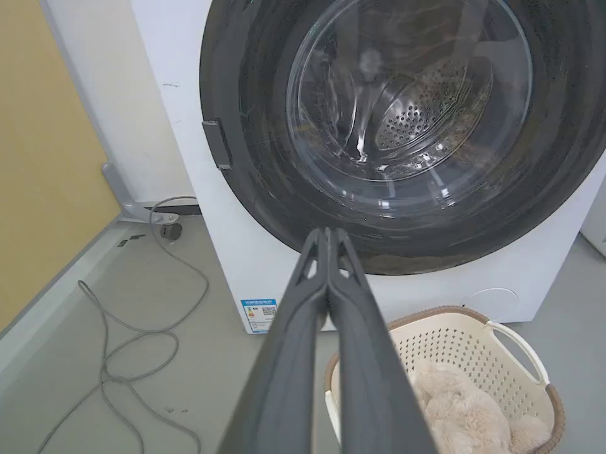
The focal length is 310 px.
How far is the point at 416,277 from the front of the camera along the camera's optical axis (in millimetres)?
538

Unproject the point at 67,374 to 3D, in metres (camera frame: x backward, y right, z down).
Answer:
(-0.715, -0.518, 0.326)

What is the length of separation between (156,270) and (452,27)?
94.9 cm

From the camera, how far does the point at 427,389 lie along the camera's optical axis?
434 mm

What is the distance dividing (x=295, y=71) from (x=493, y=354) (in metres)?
0.526

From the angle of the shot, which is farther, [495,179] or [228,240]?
[228,240]

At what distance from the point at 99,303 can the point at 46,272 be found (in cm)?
15.1

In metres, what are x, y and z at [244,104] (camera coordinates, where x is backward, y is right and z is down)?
(-0.371, -0.070, -0.147)

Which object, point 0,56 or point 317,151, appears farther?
point 0,56

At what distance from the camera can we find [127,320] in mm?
821

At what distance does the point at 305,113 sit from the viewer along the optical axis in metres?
0.416

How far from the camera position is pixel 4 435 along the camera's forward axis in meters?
0.620

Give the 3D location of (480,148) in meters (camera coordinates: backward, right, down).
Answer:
(-0.418, 0.256, -0.114)

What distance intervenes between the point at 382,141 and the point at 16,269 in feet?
2.914

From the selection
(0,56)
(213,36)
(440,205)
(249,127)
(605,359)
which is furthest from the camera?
(0,56)

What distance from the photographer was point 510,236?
1.366ft

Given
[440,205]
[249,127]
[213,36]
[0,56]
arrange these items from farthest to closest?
[0,56] → [440,205] → [249,127] → [213,36]

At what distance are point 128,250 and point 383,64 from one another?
3.297 feet

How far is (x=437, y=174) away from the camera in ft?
1.487

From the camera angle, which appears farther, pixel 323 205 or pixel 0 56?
pixel 0 56

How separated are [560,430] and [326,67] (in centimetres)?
53.9

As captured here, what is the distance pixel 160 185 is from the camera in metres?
1.115

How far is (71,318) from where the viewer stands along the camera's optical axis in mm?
857
